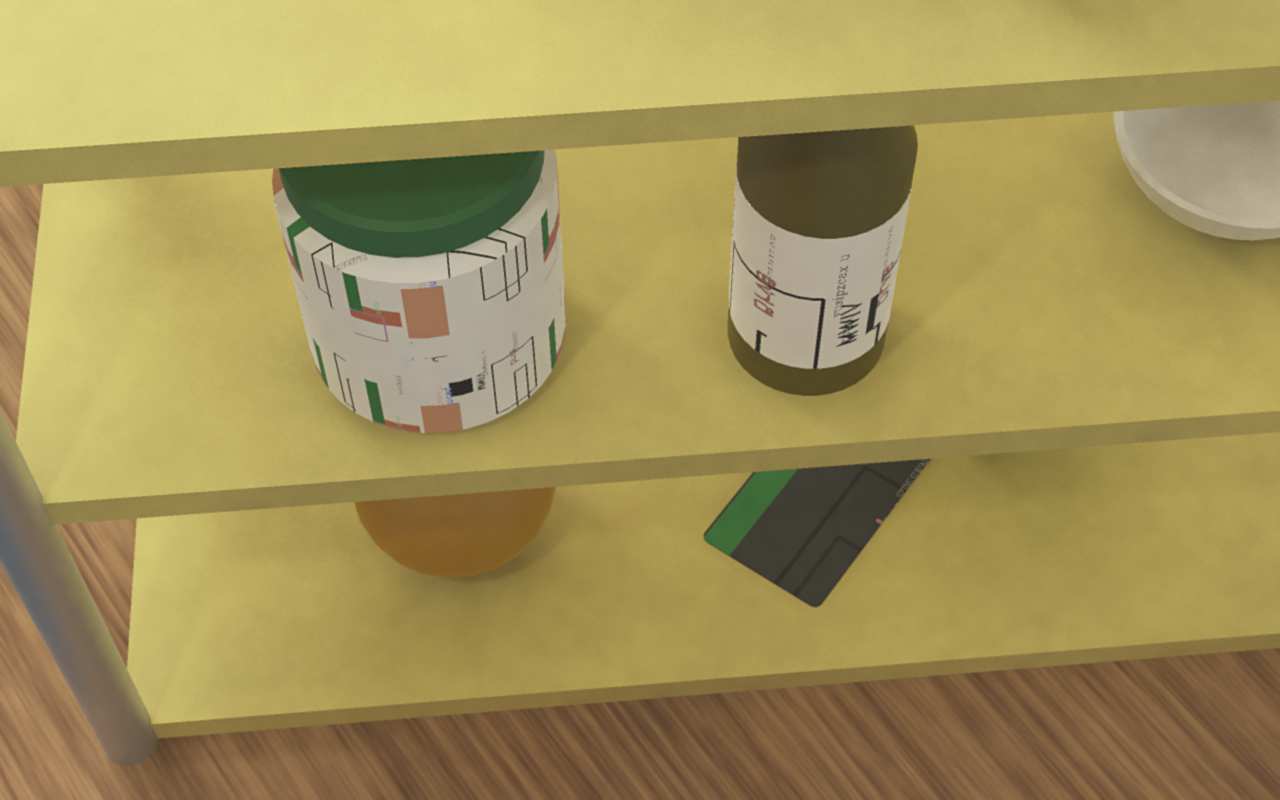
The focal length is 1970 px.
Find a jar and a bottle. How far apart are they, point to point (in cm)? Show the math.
Jar: pixel (428, 282), depth ~ 53.8 cm
Bottle: pixel (817, 253), depth ~ 55.4 cm
Gap in the image plane ~ 10.8 cm
Depth gap = 55.4 - 53.8 = 1.6 cm
Distance = sqrt(gap in the image plane**2 + depth gap**2) = sqrt(10.8**2 + 1.6**2) = 10.9 cm
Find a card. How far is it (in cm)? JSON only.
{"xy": [809, 521], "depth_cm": 76.8}
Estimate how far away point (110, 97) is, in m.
0.474
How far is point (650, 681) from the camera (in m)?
0.731
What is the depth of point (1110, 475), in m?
0.780
